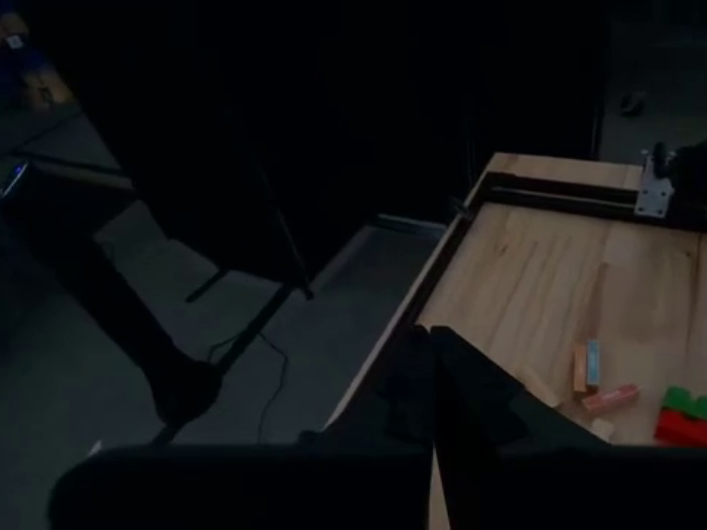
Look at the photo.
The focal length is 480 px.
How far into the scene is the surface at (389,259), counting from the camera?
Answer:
223 cm
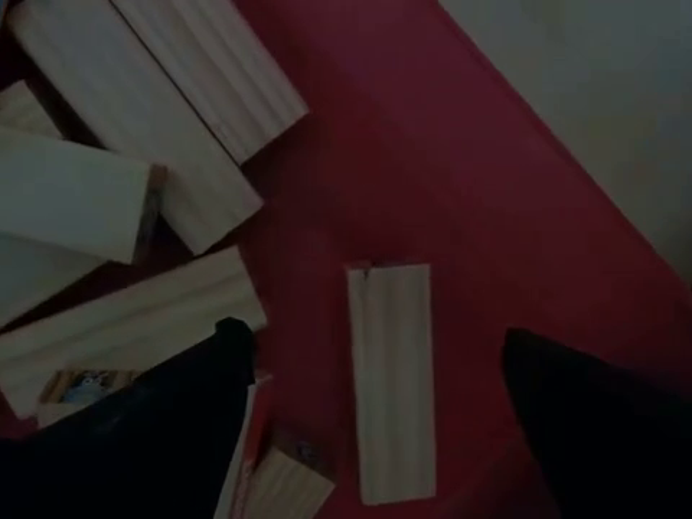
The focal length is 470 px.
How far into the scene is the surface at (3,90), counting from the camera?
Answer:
12 cm
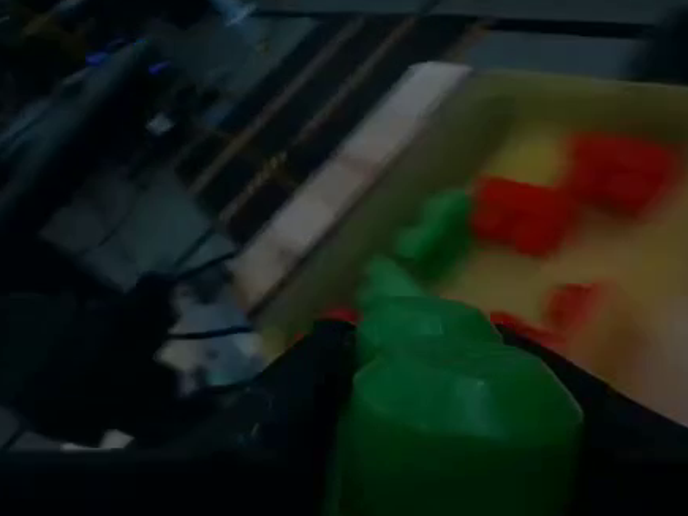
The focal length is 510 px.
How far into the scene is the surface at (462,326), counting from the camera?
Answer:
10 cm
